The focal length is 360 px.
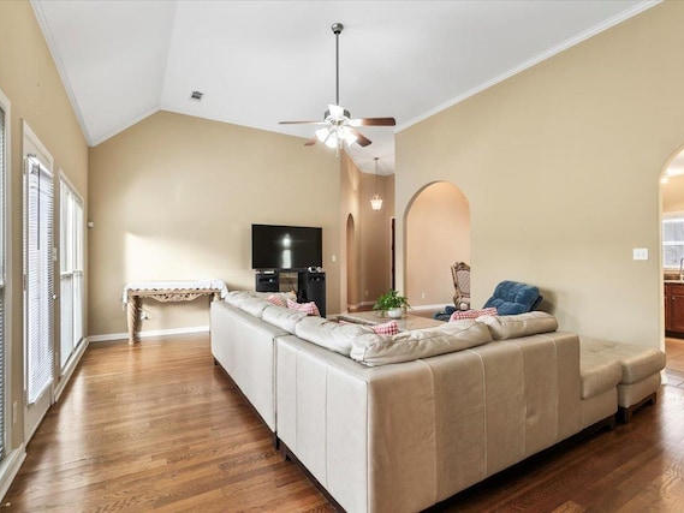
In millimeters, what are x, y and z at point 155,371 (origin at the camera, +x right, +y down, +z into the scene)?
(-2019, 1250, 3889)

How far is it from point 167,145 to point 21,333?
4338mm

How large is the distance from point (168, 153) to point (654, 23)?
6216 mm

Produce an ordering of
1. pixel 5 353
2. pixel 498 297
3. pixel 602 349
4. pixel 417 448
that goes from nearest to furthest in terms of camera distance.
pixel 417 448 → pixel 5 353 → pixel 602 349 → pixel 498 297

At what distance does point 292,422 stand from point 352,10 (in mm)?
3650

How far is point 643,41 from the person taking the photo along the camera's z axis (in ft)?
11.6

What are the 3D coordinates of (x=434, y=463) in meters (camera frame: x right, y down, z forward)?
(0.41, 0.92, 1.63)

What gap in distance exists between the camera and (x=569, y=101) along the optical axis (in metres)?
4.13

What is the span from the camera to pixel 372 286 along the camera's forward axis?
31.0 feet

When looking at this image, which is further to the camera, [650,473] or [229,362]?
[229,362]

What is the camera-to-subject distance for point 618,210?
377 centimetres

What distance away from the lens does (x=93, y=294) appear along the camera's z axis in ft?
17.5

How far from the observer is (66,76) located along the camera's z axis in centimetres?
344

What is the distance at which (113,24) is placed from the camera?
315 centimetres

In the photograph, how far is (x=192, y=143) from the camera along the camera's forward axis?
6.02 m

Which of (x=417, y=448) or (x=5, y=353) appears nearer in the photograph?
(x=417, y=448)

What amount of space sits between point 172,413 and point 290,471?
4.26 feet

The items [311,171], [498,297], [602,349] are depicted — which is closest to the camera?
[602,349]

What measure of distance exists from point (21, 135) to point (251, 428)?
2465mm

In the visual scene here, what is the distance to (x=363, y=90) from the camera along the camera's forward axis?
513 centimetres

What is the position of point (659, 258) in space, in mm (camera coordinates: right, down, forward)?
(2968, 23, 3472)

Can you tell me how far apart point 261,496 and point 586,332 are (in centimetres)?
380

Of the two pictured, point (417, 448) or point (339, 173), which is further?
point (339, 173)
